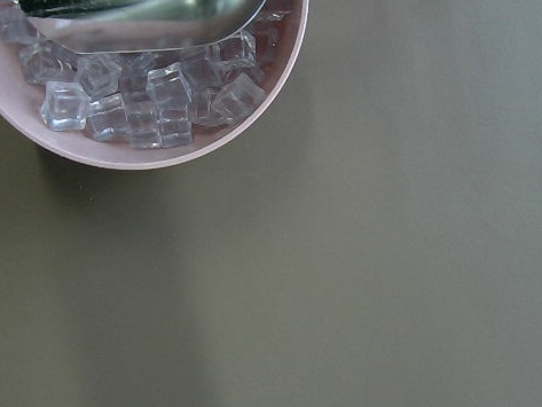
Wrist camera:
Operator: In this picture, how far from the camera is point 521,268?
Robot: 0.401 metres
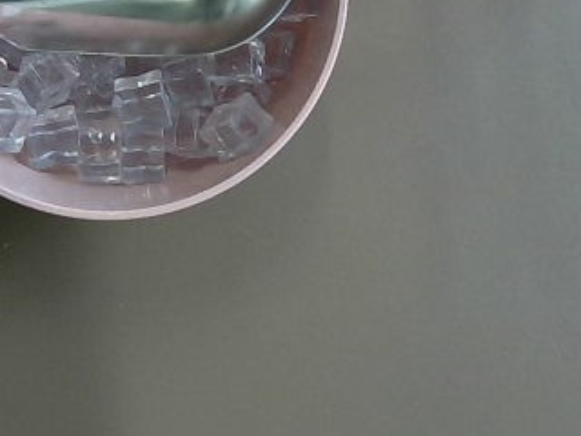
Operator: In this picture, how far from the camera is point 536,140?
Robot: 0.459 metres
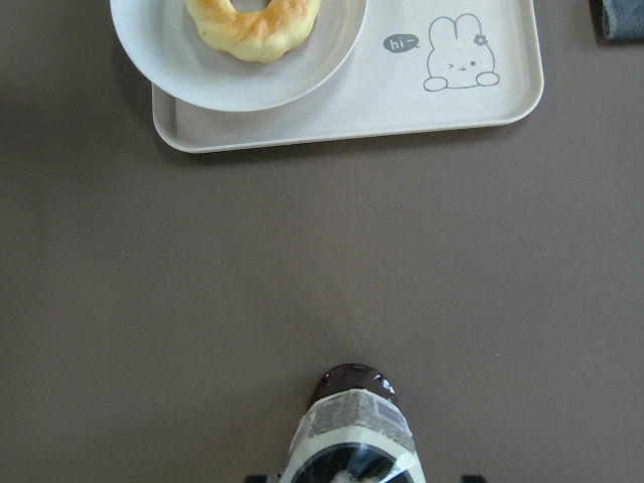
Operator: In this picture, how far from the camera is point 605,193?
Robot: 0.357 metres
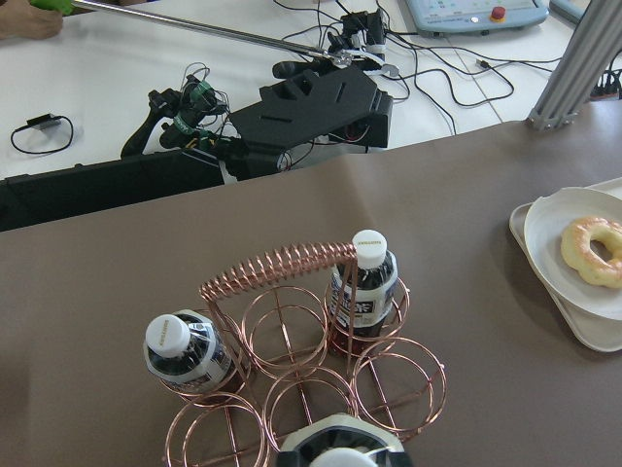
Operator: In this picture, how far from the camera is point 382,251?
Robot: 0.375 metres
